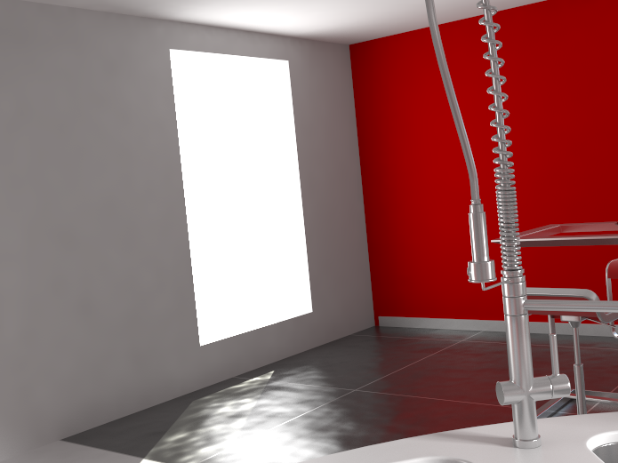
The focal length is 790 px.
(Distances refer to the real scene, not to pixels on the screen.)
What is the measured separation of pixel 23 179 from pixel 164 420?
1689mm

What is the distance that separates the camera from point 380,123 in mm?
7069

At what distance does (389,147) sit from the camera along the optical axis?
704 cm

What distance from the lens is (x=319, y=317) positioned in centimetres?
670

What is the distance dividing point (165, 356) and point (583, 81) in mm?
3670

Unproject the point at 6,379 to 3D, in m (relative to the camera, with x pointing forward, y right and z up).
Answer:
(4.45, -1.70, -0.83)

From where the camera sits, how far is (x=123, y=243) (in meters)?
5.11

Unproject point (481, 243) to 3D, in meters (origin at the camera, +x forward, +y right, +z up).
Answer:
(1.27, 0.28, -0.02)

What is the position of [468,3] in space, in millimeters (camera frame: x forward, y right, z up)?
(5893, 1194, 1708)

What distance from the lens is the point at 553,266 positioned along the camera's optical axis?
622cm

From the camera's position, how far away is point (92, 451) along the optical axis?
441cm

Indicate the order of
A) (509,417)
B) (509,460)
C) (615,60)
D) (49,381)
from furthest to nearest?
(615,60), (49,381), (509,417), (509,460)

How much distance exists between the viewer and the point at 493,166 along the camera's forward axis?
6441 millimetres

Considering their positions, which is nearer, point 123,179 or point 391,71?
point 123,179

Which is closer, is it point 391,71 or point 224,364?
point 224,364

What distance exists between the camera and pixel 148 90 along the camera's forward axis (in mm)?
5324

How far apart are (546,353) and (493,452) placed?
14.9 feet

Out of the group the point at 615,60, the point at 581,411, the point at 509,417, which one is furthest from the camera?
the point at 615,60

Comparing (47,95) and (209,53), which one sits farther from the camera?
(209,53)

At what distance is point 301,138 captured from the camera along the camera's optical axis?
6598 mm

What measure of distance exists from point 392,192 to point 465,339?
1.50 m

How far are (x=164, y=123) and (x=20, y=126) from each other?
111 cm

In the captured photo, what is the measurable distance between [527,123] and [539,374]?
6.91ft
